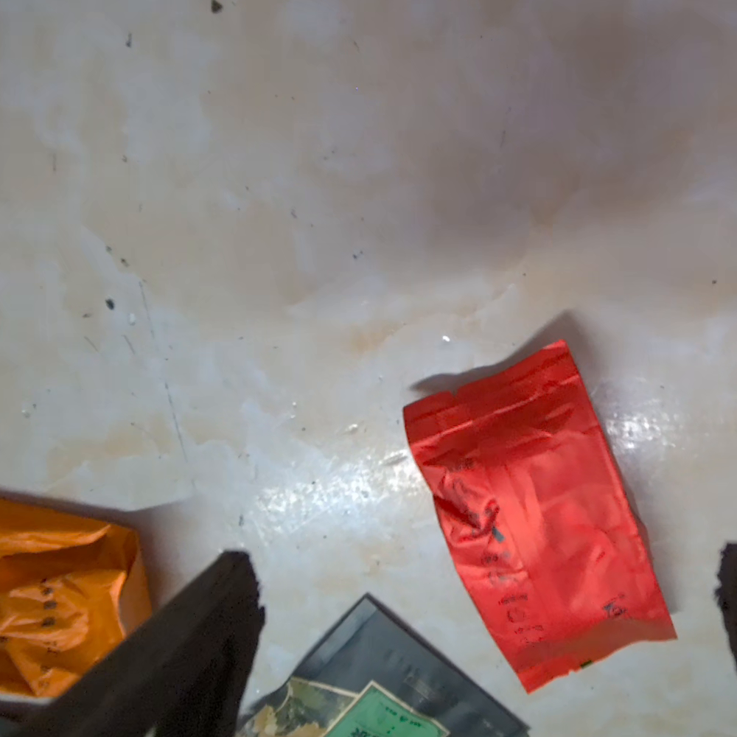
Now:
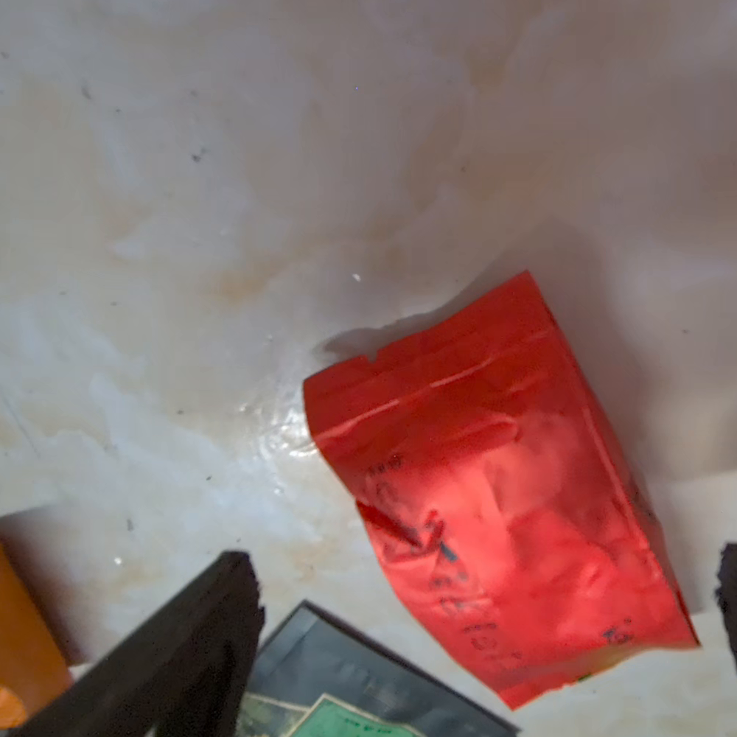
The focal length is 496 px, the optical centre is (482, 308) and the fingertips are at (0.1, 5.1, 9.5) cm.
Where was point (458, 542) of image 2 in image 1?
[506, 524]
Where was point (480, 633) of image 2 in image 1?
[514, 605]
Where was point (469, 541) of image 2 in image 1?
[514, 524]
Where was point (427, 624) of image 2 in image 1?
[475, 597]
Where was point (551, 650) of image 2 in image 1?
[565, 623]
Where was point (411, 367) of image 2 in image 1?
[482, 399]
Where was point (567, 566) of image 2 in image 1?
[581, 547]
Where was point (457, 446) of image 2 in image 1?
[512, 452]
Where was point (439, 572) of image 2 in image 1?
[490, 550]
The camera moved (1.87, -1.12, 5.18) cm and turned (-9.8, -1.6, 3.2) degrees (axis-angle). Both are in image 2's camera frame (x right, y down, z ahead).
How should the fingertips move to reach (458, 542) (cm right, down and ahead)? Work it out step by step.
In image 1: (506, 524)
Lens distortion: small
Without the rotation = (506, 524) rotated by (9.8, 1.6, -3.2) degrees = (527, 428)
Shift in y = 428 - 542 = -114 px
Pixels from centre = 428 - 308 = 120 px
Depth = (focal length * move down - pixels from centre * move ahead) / shift = (496 * (-1.12) - 120 * 5.18) / (-114) = (-555.52 - 621.6) / (-114) = -1177.12 / (-114) = 10.3 cm
Right of the camera ≈ -0.5 cm
Down from the camera ≈ 4.6 cm
Offset = (right, down, depth) - fingertips = (-0.5, 4.6, 10.3) - (0.1, 5.1, 9.5) = (-0.6, -0.5, 0.8) cm
Between the fingers? maybe
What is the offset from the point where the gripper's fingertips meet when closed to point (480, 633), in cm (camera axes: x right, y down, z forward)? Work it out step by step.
In image 1: (514, 605)
Lens distortion: small
Without the rotation = (514, 605) rotated by (9.8, 1.6, -3.2) degrees = (538, 498)
Shift in y = 498 - 633 = -135 px
Pixels from centre = 498 - 308 = 190 px
Depth = (focal length * move down - pixels from centre * move ahead) / shift = (496 * (-1.12) - 190 * 5.18) / (-135) = (-555.52 - 984.2) / (-135) = -1539.72 / (-135) = 11.4 cm
Right of the camera ≈ 0.0 cm
Down from the camera ≈ 7.0 cm
Offset = (right, down, depth) - fingertips = (0.0, 7.0, 11.4) - (0.1, 5.1, 9.5) = (-0.1, 1.9, 1.9) cm
Between the fingers? no
